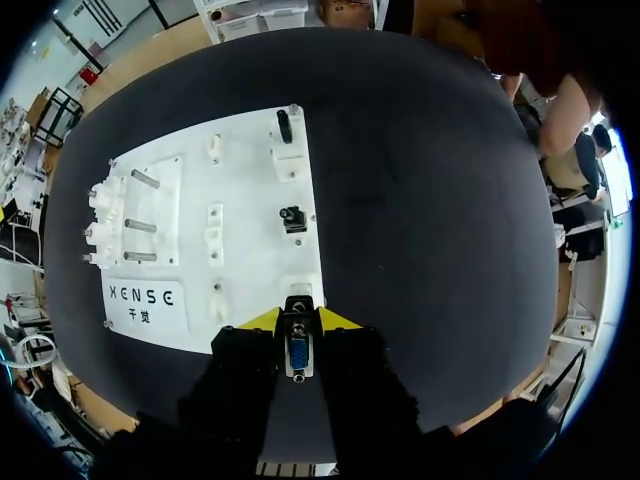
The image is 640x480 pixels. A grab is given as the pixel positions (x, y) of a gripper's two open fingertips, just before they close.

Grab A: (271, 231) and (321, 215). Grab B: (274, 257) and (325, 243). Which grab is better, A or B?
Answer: A

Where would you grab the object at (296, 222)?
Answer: [[272, 229], [319, 217]]

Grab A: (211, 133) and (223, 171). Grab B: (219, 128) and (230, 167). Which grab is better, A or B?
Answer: A

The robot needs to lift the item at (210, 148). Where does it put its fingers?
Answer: [[202, 154], [231, 147]]

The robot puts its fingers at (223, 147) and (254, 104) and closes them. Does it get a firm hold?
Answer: No

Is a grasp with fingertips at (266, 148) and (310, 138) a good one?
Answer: Yes

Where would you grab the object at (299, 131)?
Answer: [[265, 144], [308, 130]]

